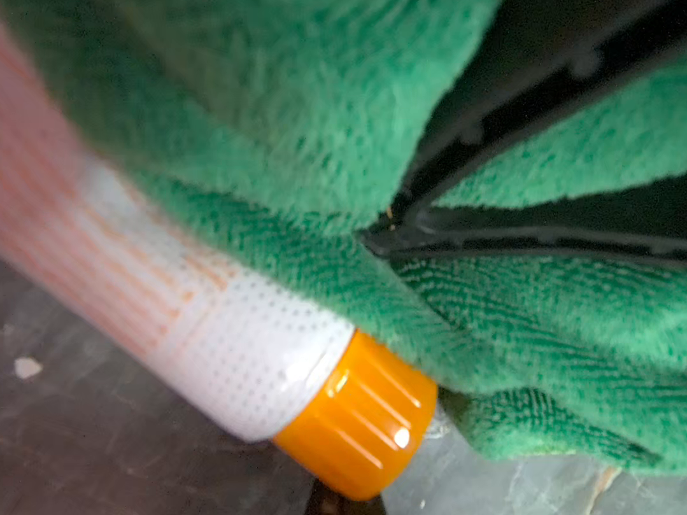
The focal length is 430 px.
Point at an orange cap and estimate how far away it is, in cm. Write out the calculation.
Pixel: (356, 434)
Edge pixels: (321, 388), (411, 457)
Size in pixels = √((411 - 321)² + (457 - 388)²) = 113 px
Real size ≈ 2.0 cm
Depth = focal length × real size / size in pixels = 430 × 2.0 / 113 = 7.6 cm
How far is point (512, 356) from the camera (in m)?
0.072
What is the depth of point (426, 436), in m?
0.101
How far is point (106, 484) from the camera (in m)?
0.090
